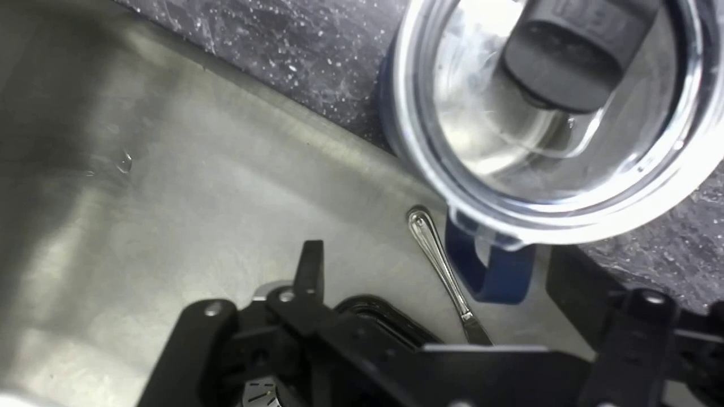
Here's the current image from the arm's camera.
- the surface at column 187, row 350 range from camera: 0.091 metres
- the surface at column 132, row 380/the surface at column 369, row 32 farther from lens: The surface at column 132, row 380
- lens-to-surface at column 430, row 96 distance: 0.108 metres
